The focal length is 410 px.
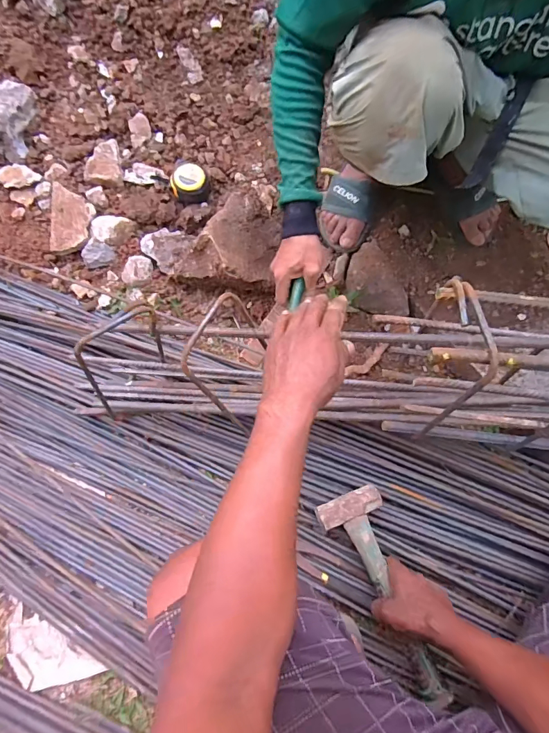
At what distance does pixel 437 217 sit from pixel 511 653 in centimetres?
73.3

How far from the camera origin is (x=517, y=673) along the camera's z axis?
0.396m

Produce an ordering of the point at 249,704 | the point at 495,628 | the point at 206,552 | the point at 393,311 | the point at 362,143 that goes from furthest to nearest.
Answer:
the point at 393,311
the point at 495,628
the point at 362,143
the point at 206,552
the point at 249,704

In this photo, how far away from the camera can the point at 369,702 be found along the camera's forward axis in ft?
1.186

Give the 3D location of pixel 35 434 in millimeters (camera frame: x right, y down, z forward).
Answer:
(-421, 119, 723)

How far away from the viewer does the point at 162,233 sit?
2.753 feet

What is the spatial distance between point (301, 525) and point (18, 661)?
454mm

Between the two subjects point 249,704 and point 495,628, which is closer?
point 249,704

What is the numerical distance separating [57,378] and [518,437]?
29.82 inches

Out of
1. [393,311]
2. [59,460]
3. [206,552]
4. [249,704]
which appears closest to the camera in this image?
[249,704]

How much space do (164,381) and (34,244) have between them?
0.433 m

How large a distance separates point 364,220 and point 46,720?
0.949 metres

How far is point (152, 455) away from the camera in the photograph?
27.61 inches

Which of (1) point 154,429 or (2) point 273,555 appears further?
(1) point 154,429

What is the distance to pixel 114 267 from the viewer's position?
84.6cm

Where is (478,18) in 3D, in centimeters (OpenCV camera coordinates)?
(24.8, -42.3, 50.4)

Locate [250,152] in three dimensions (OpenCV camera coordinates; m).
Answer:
(-0.051, -0.452, 0.872)

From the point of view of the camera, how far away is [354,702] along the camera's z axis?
352 millimetres

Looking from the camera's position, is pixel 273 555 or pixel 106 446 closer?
pixel 273 555

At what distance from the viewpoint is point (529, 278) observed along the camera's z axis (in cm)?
81.2

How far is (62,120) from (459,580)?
3.738ft

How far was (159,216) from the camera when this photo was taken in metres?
0.837

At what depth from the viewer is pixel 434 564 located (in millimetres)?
652
